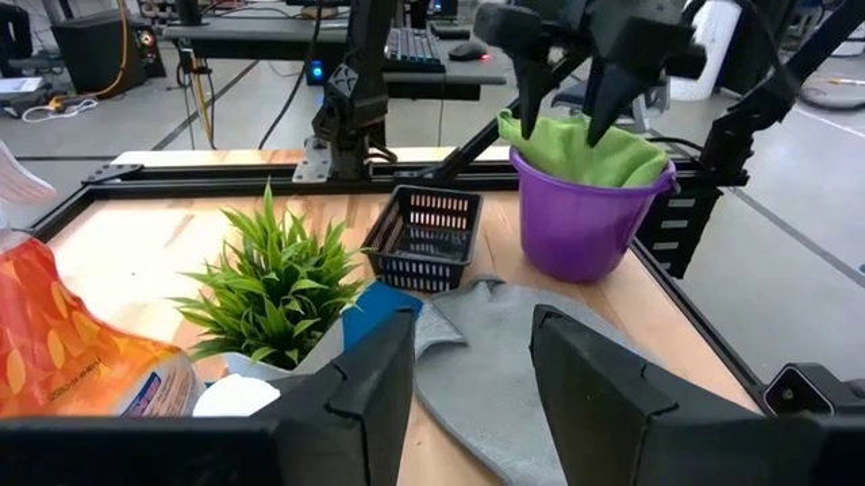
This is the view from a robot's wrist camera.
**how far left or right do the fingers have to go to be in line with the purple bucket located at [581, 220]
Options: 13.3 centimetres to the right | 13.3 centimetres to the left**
13.3 centimetres to the right

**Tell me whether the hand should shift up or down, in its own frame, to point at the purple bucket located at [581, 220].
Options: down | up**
down

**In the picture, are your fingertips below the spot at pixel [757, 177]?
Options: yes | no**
yes

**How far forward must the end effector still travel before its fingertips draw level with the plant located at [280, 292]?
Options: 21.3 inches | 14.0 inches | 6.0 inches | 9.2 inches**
6.0 inches

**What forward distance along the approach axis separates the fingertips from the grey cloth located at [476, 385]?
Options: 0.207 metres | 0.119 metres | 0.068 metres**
0.207 metres

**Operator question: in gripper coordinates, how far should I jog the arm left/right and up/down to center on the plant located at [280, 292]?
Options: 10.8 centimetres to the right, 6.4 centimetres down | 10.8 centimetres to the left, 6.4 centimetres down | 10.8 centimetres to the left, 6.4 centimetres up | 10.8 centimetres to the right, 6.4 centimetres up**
10.8 centimetres to the left, 6.4 centimetres down

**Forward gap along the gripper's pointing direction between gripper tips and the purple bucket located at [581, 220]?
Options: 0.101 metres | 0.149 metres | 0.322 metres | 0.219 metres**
0.322 metres

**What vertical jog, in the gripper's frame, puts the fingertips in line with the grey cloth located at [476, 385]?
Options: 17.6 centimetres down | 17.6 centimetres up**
17.6 centimetres down

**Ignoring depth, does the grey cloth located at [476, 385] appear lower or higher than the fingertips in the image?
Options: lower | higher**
lower

